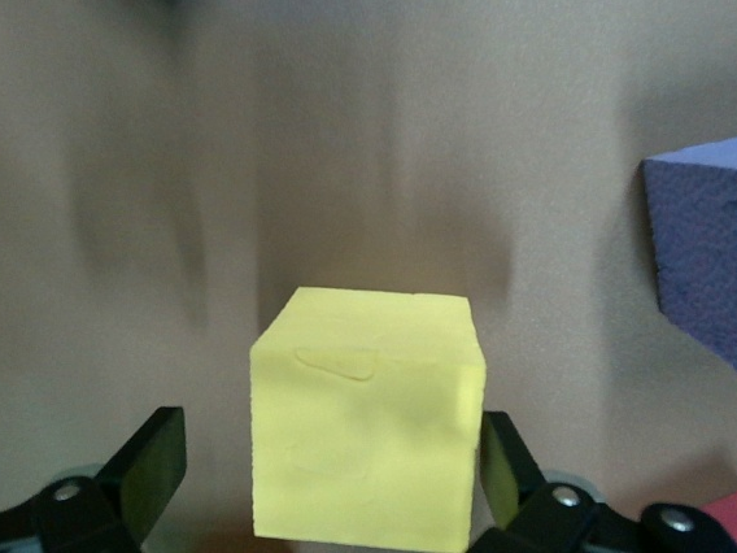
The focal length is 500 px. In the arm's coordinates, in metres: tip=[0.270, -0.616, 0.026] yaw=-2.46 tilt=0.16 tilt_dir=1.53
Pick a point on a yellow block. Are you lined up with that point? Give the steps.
Yellow block: at (370, 416)
Where the gripper would land: (334, 437)
Offset right in the image ≈ 0.015 m
Offset up in the image ≈ 0.023 m
Image right, in the arm's axes = (cos(yaw), sin(yaw)) = (cos(-2.46), sin(-2.46)) = (-0.777, -0.630)
Image up, in the arm's axes = (-sin(yaw), cos(yaw)) = (0.630, -0.777)
Move = offset right × image right + offset up × image up = 0.015 × (-0.777, -0.630) + 0.023 × (0.630, -0.777) = (0.003, -0.027) m
Goal = tip + move = (0.270, -0.616) + (0.003, -0.027) = (0.273, -0.643) m
Distance to move = √(0.003² + (-0.027)²) = 0.027 m
Lined up (within 0.02 m)? 0.027 ≥ 0.02, so no
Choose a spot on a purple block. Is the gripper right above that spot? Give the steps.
Purple block: at (727, 256)
Where the gripper would land: (334, 437)
Offset right in the image ≈ 0.109 m
Offset up in the image ≈ 0.063 m
Image right, in the arm's axes = (cos(yaw), sin(yaw)) = (cos(-2.46), sin(-2.46)) = (-0.777, -0.630)
Image up, in the arm's axes = (-sin(yaw), cos(yaw)) = (0.630, -0.777)
Move = offset right × image right + offset up × image up = 0.109 × (-0.777, -0.630) + 0.063 × (0.630, -0.777) = (-0.045, -0.118) m
Goal = tip + move = (0.270, -0.616) + (-0.045, -0.118) = (0.225, -0.734) m
Distance to move = √((-0.045)² + (-0.118)²) = 0.126 m
Lined up (within 0.02 m)? 0.126 ≥ 0.02, so no
